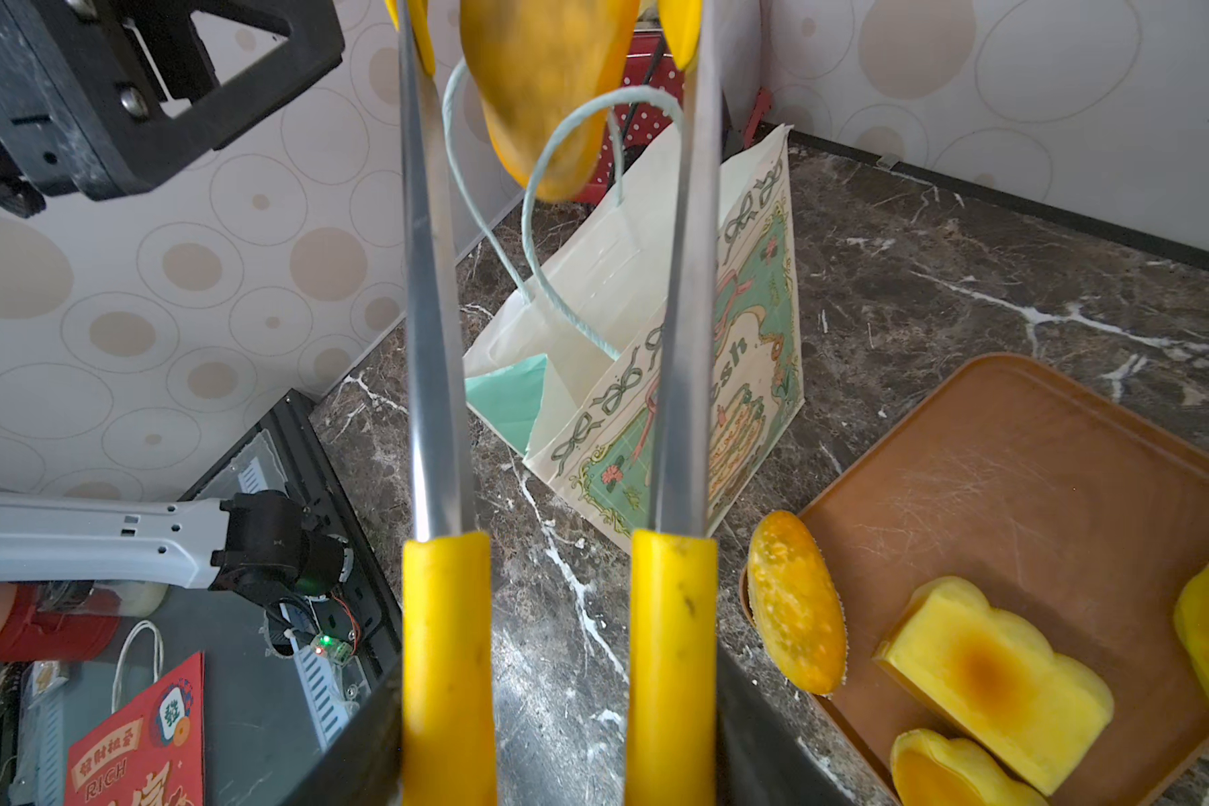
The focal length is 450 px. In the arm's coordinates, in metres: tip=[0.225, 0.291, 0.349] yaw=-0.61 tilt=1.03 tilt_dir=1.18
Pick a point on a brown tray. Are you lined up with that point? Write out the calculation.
Brown tray: at (1023, 488)
Spot straight below the gripper: (565, 658)
Offset right in the image ≈ 0.256 m
Offset up in the image ≈ 0.120 m
Image right, in the arm's axes = (cos(yaw), sin(yaw)) = (cos(-0.61), sin(-0.61)) = (0.820, -0.573)
Image up, in the arm's axes = (-sin(yaw), cos(yaw)) = (0.573, 0.820)
Move = offset right * image right + offset up * image up = 0.256 * (0.820, -0.573) + 0.120 * (0.573, 0.820) = (0.279, -0.048) m
Goal = tip + move = (0.225, 0.291) + (0.279, -0.048) = (0.504, 0.243) m
Length of the move = sqrt(0.279^2 + (-0.048)^2) = 0.283 m
Lined up (within 0.02 m)? 0.283 >= 0.02, so no
